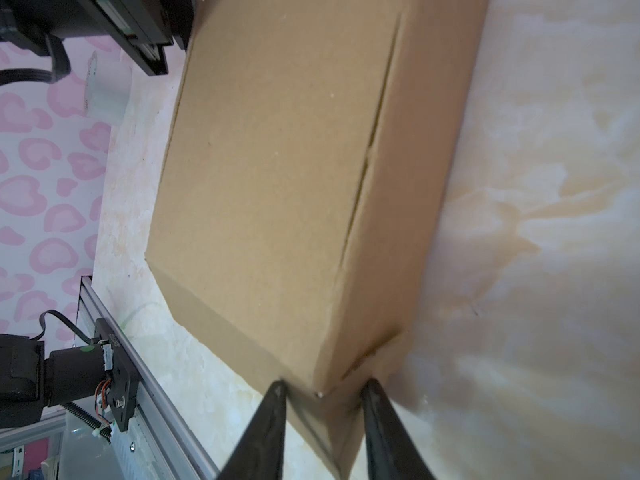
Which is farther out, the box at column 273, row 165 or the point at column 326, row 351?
box at column 273, row 165
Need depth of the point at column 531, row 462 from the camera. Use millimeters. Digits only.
86
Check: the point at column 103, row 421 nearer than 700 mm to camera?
Yes.
